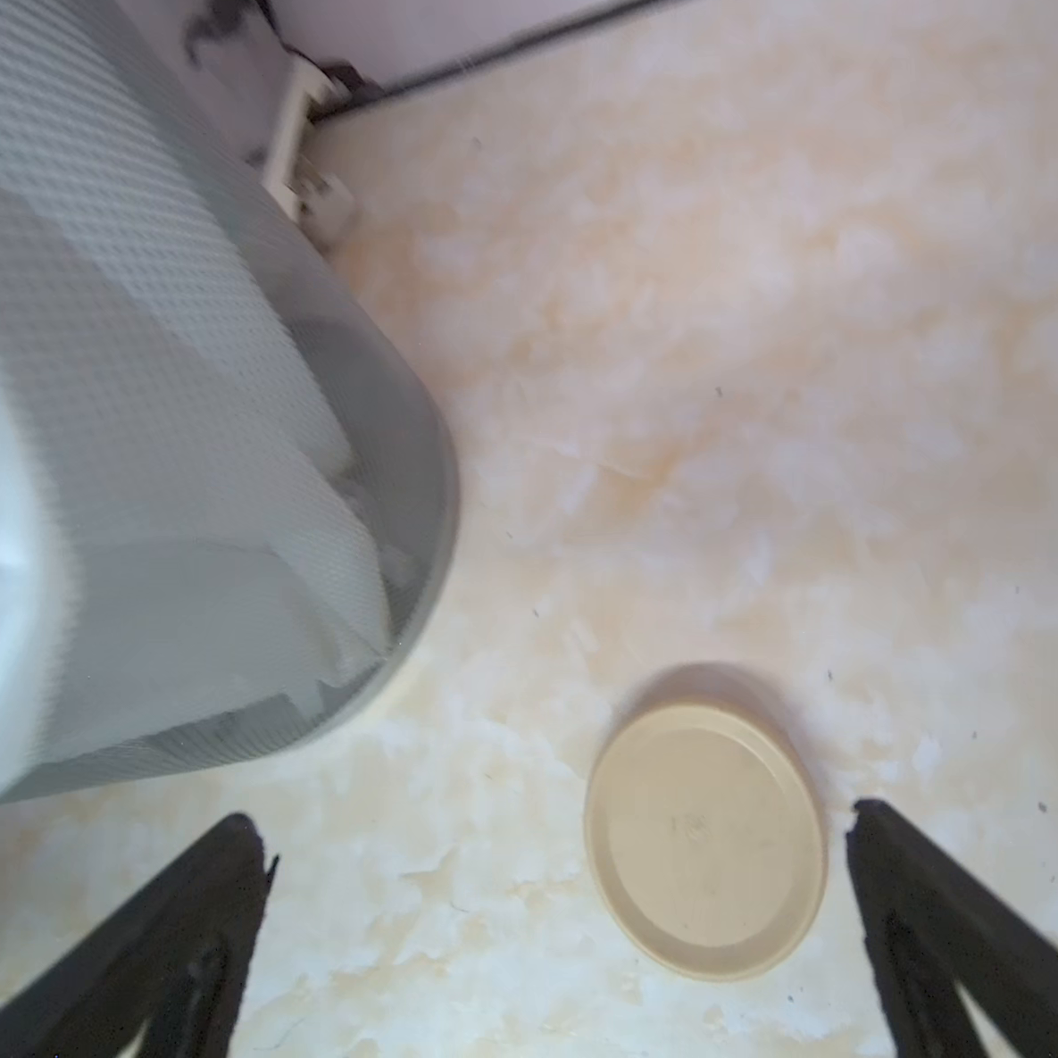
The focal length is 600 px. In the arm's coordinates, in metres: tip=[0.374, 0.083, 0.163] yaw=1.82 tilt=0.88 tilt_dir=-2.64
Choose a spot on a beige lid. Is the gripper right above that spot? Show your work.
Beige lid: at (705, 847)
Going straight down, the gripper lands at: (671, 797)
Error right in the picture: about 0.011 m
Error up in the picture: about -0.014 m
Picture right, in the arm's axes = (cos(yaw), sin(yaw)) = (cos(1.82), sin(1.82)) = (-0.247, 0.969)
Picture up, in the arm's axes = (-sin(yaw), cos(yaw)) = (-0.969, -0.247)
Move = error right * picture right + error up * picture up = 0.011 * (-0.247, 0.969) + (-0.014) * (-0.969, -0.247) = (0.011, 0.014) m
Target = tip + move = (0.374, 0.083) + (0.011, 0.014) = (0.385, 0.097) m
Distance to move = sqrt(0.011^2 + 0.014^2) = 0.018 m
Lined up (within 0.02 m)? 0.018 < 0.02, so yes
